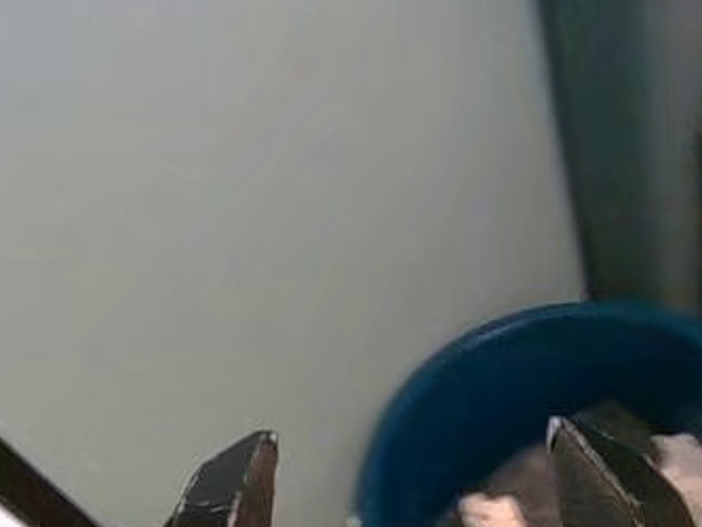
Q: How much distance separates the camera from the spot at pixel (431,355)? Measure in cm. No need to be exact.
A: 65
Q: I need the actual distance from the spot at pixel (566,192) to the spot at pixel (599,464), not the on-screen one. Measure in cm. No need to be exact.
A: 60
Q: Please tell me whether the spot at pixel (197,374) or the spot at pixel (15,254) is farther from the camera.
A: spot at pixel (197,374)
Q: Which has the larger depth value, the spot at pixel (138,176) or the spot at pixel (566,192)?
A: spot at pixel (566,192)
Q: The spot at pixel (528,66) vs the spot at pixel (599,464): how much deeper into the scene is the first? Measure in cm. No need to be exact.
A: 48
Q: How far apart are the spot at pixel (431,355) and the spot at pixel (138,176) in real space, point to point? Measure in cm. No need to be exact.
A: 31
